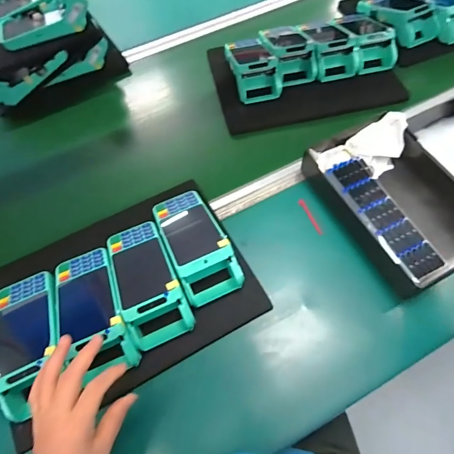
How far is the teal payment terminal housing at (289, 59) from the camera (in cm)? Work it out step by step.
Opposite edges: (279, 27), (307, 83)
True size ≈ 12.4 cm
Apparent size = √((307 − 279)² + (83 − 27)²) = 63 px
Focal length ≈ 340 px
Depth = focal length × true size ÷ apparent size = 340 × 12.4 ÷ 63 = 66.9 cm
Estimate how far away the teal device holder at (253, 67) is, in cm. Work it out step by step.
Opposite edges: (247, 39), (261, 102)
True size ≈ 12.3 cm
Apparent size = √((261 − 247)² + (102 − 39)²) = 65 px
Depth = focal length × true size ÷ apparent size = 340 × 12.3 ÷ 65 = 64.3 cm
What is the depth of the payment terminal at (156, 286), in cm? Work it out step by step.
Opposite edges: (122, 231), (168, 341)
True size ≈ 16.0 cm
Apparent size = √((168 − 122)² + (341 − 231)²) = 119 px
Depth = focal length × true size ÷ apparent size = 340 × 16.0 ÷ 119 = 45.7 cm
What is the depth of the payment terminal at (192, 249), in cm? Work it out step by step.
Opposite edges: (176, 196), (219, 297)
True size ≈ 15.7 cm
Apparent size = √((219 − 176)² + (297 − 196)²) = 110 px
Depth = focal length × true size ÷ apparent size = 340 × 15.7 ÷ 110 = 48.5 cm
